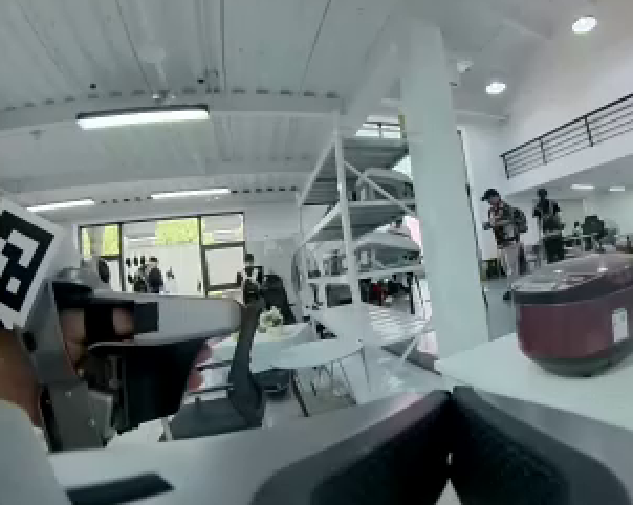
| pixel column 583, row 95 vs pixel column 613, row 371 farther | pixel column 583, row 95 |
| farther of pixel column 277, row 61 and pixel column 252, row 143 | pixel column 252, row 143 |
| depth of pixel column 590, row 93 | 4.79 metres |
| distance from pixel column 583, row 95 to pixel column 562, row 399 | 8.08 metres |
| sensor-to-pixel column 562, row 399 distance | 0.46 metres |
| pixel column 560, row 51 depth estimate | 5.22 metres |
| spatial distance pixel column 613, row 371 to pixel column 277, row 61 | 3.18 metres |
